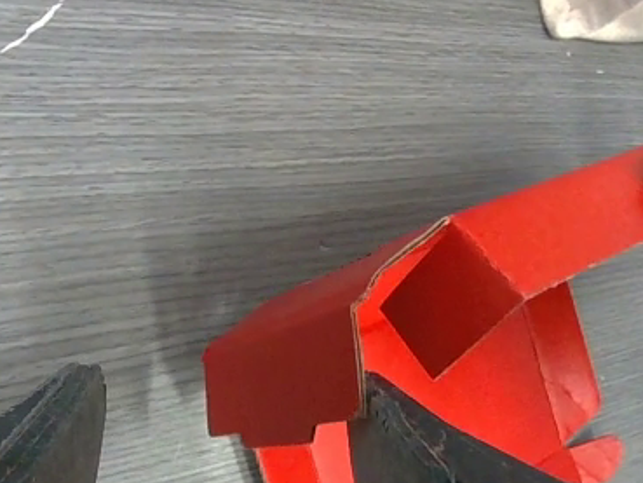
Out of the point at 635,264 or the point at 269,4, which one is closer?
the point at 269,4

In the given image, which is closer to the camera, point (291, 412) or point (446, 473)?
point (446, 473)

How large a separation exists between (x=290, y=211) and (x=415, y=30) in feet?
0.31

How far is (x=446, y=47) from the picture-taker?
0.936ft

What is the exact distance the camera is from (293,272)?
23.0 centimetres

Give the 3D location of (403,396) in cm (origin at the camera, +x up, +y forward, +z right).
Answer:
(-2.8, 12.5, 1.5)

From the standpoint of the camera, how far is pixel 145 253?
202mm

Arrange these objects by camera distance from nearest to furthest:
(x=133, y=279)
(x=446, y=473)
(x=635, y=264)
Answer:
(x=446, y=473) < (x=133, y=279) < (x=635, y=264)

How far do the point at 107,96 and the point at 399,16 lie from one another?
0.12 meters

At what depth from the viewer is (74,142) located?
195 mm

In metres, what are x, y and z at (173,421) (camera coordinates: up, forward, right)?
(-0.054, 0.198, -0.044)

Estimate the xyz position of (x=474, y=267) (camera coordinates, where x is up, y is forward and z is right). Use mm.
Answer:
(-6, 143, 31)

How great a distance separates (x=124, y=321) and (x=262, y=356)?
6.1cm

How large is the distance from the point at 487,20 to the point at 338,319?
0.679 ft

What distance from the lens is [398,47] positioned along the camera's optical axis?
0.889 feet

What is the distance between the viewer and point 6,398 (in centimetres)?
17.3

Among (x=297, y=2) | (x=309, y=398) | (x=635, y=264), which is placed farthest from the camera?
(x=635, y=264)

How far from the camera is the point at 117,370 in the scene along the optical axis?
192 mm

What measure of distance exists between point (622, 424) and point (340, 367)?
0.23 metres

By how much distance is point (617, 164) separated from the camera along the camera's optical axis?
7.04 inches

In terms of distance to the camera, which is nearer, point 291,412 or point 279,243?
point 291,412

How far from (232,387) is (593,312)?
205 millimetres

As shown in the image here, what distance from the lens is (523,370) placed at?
263 millimetres
